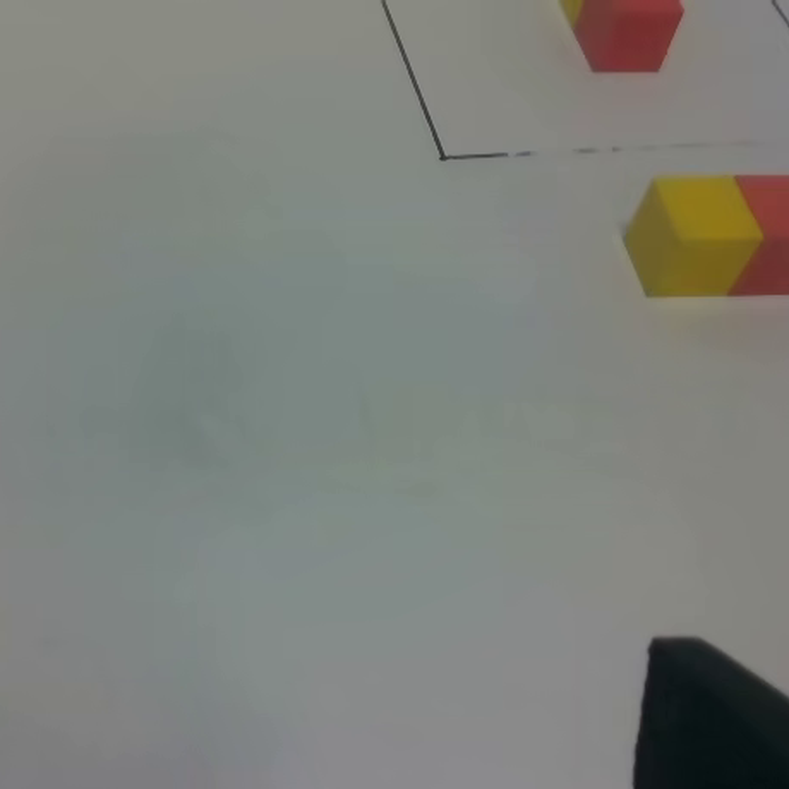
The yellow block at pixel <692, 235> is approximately 2.5 inches in width.
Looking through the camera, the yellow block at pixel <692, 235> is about 18.1 inches away.
